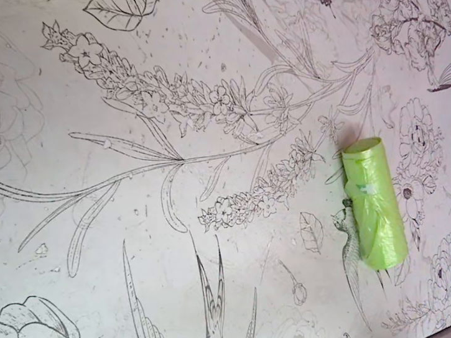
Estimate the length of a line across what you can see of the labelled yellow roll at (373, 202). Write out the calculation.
Real size ≈ 14.0 cm
Edge pixels: (360, 140), (388, 268)
Size in the image = √((388 − 360)² + (268 − 140)²) = 131 px
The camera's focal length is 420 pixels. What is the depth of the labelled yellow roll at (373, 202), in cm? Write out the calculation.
Distance = focal length × real size / size in the image = 420 × 14.0 / 131 = 44.9 cm
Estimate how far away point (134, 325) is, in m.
0.29
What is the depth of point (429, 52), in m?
0.63
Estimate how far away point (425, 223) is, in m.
0.62
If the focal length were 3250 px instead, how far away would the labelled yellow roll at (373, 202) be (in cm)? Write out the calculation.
Distance = focal length × real size / size in the image = 3250 × 14.0 / 131 = 347.3 cm
